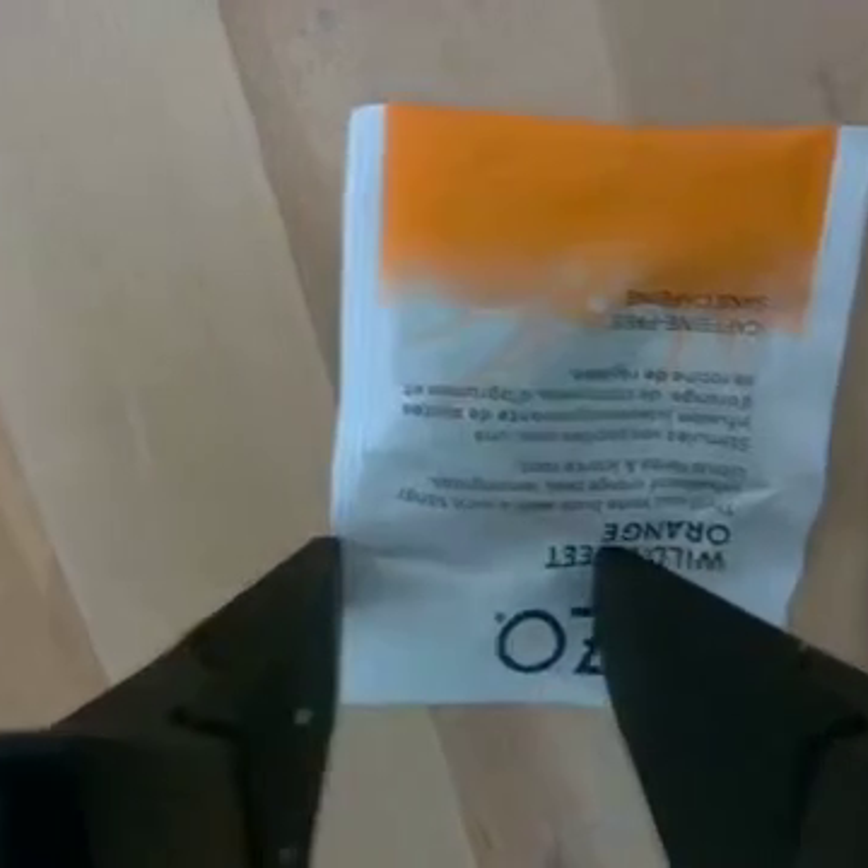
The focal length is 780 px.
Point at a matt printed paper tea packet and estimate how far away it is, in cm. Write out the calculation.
Location: (591, 399)
Opposite edges: (588, 708), (613, 125)
Size in pixels = sqrt((613 - 588)^2 + (708 - 125)^2) = 584 px
True size ≈ 8.0 cm
Depth = focal length * true size / size in pixels = 780 * 8.0 / 584 = 10.7 cm
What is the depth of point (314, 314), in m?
0.108
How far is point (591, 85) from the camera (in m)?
0.101
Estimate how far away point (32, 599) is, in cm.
11.7
